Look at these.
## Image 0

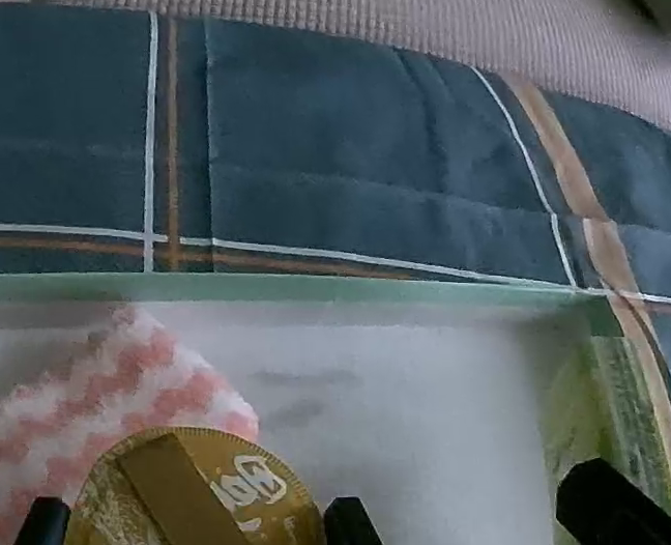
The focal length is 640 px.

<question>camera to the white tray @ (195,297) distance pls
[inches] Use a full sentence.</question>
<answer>The range from the camera to the white tray @ (195,297) is 7.9 inches.</answer>
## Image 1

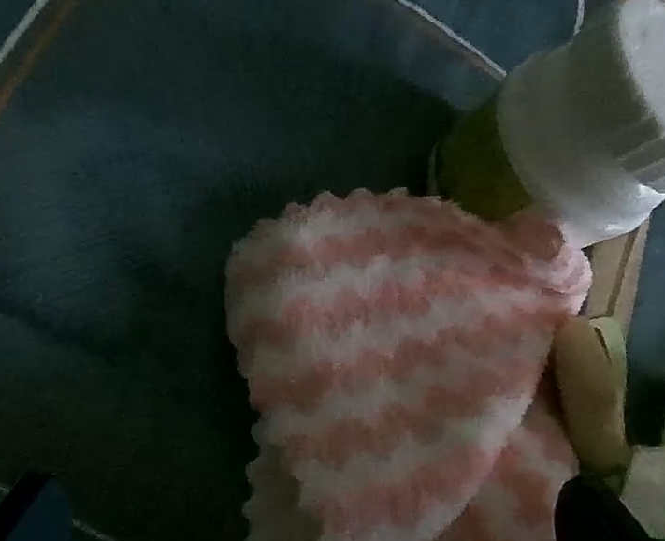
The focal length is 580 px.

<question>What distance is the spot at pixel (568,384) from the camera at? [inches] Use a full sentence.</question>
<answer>In camera coordinates, the spot at pixel (568,384) has a depth of 6.1 inches.</answer>
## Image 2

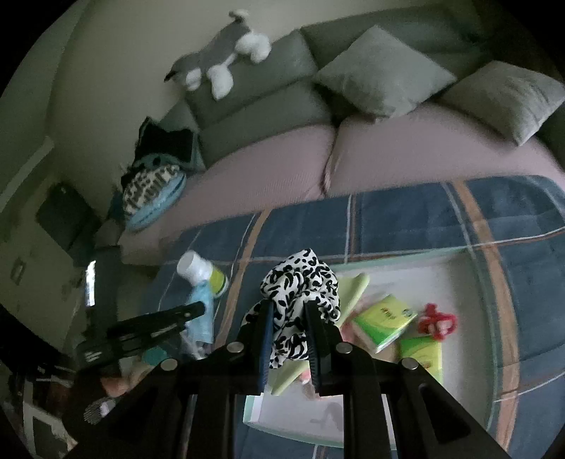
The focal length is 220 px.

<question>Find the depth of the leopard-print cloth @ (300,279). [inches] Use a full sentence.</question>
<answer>The estimated depth of the leopard-print cloth @ (300,279) from the camera is 5.2 inches.</answer>
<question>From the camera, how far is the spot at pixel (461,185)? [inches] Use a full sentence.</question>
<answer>From the viewpoint of this photo, the spot at pixel (461,185) is 12.0 inches away.</answer>
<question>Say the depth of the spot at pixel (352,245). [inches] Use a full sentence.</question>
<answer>The spot at pixel (352,245) appears at a camera distance of 13.5 inches.</answer>
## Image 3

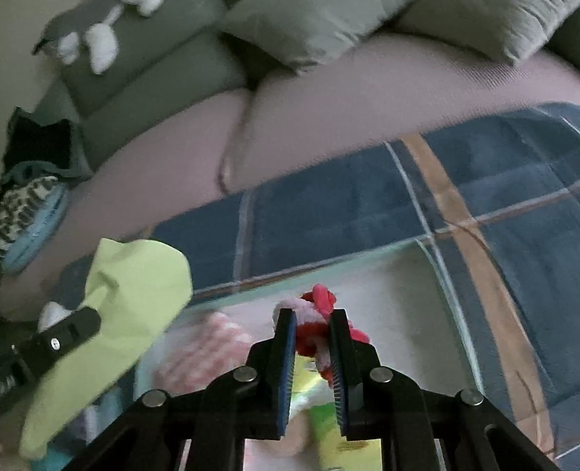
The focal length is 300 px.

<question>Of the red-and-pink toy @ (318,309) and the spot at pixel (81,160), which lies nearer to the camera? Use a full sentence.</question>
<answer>From the camera's viewpoint, the closer of the red-and-pink toy @ (318,309) and the spot at pixel (81,160) is the red-and-pink toy @ (318,309).</answer>
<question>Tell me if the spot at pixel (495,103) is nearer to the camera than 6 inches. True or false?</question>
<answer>false</answer>
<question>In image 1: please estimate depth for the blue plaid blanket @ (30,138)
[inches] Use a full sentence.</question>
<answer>The camera's distance to the blue plaid blanket @ (30,138) comes out to 5.6 inches.</answer>
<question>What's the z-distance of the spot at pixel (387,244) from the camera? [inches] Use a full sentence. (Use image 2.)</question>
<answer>Measured from the camera, the spot at pixel (387,244) is 12.3 inches away.</answer>
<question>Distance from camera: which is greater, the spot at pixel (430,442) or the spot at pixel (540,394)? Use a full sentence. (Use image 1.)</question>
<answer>Seen from the camera, of the spot at pixel (430,442) and the spot at pixel (540,394) the further one is the spot at pixel (540,394).</answer>
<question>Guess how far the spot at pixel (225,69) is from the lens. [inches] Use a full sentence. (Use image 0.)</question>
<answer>The spot at pixel (225,69) sits 11.9 inches from the camera.</answer>
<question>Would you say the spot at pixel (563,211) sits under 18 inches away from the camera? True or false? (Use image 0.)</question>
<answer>true</answer>
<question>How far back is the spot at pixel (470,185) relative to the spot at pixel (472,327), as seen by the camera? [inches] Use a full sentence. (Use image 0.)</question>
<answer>The front-to-back separation from the spot at pixel (472,327) back to the spot at pixel (470,185) is 2.2 inches.</answer>
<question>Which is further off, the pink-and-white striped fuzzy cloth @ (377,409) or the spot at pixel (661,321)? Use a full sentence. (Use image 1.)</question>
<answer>Of the pink-and-white striped fuzzy cloth @ (377,409) and the spot at pixel (661,321), the one farther from the camera is the spot at pixel (661,321).</answer>
